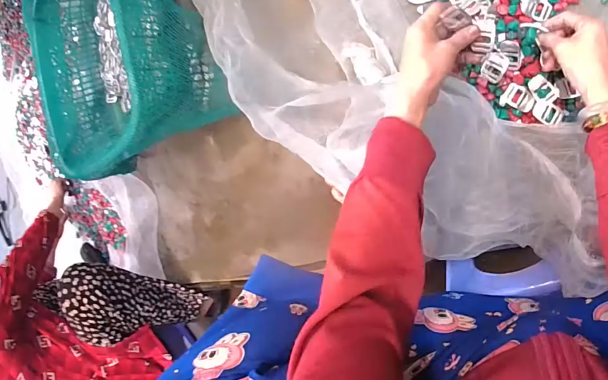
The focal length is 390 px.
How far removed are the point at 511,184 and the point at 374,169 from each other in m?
0.193

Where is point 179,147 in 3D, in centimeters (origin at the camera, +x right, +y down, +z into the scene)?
(-25.5, -8.5, 75.2)

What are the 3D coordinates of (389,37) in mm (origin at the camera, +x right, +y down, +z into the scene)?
(104, -204, 479)

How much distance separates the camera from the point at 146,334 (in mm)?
749

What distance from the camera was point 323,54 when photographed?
21.45 inches

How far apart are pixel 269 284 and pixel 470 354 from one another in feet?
0.753

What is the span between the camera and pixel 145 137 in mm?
587

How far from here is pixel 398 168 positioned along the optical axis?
0.346 meters

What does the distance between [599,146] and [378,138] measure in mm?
216

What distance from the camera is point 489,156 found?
44.9 cm

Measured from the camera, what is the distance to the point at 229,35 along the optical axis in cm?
47.2

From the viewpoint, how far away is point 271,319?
37.8 cm

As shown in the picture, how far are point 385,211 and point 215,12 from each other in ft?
1.276

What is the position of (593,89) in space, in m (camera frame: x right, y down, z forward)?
(0.269, -0.105, 0.287)

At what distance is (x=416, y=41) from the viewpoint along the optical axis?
375 millimetres

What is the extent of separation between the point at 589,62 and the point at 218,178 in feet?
2.044

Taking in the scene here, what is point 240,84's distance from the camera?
464 millimetres
